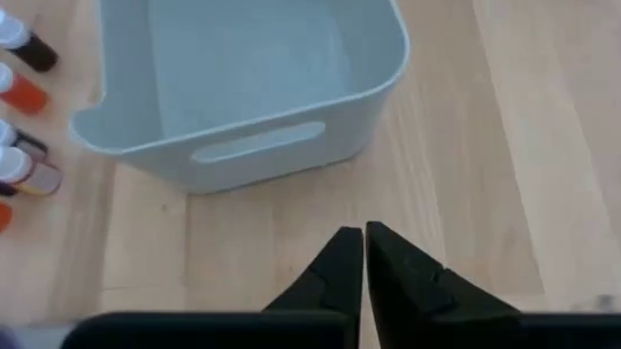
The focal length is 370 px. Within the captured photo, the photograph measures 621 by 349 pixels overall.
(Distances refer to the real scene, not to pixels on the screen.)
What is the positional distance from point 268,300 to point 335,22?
0.179 meters

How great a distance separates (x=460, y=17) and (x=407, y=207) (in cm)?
13.9

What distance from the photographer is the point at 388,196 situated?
0.208 m

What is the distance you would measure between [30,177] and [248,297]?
134mm

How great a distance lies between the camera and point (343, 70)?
23.6 cm

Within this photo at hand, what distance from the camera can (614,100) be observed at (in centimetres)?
21.8

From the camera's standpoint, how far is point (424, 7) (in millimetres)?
250

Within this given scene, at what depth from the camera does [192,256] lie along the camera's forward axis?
8.09 inches

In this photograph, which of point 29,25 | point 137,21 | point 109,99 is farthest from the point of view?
point 29,25

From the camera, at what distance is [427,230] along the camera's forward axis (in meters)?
0.200

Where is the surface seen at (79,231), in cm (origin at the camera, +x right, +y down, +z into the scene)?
(-12.9, 3.2, 21.6)

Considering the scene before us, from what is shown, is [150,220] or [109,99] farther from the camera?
[150,220]

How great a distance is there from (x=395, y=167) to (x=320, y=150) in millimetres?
49

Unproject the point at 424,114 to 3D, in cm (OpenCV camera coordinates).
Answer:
(6.9, -3.7, 22.3)

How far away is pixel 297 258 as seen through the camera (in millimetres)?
201

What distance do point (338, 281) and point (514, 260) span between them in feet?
0.531

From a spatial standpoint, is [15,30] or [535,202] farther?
[15,30]

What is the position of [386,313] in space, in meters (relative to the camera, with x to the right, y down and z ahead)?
(0.017, 0.031, 0.082)

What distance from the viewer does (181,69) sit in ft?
0.805

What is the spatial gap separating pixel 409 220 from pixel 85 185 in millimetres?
189

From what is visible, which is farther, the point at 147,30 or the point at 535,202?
the point at 147,30

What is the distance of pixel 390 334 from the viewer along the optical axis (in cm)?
8.0

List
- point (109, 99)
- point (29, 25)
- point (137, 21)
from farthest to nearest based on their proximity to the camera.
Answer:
point (29, 25), point (137, 21), point (109, 99)
